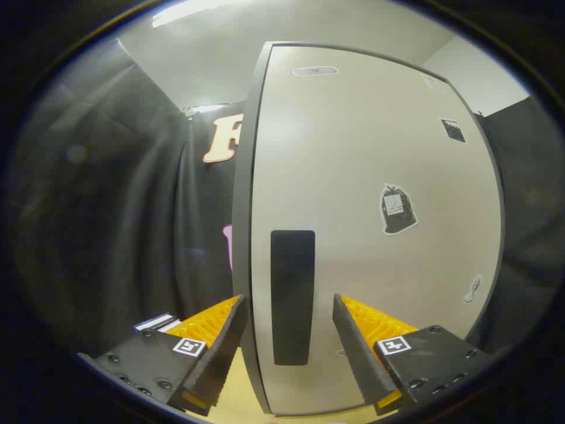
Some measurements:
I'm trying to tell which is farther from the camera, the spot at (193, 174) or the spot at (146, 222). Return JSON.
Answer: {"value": "spot at (193, 174)"}
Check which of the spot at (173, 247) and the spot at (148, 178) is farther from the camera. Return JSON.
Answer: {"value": "spot at (173, 247)"}
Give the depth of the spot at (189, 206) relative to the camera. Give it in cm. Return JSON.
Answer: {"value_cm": 74.0}
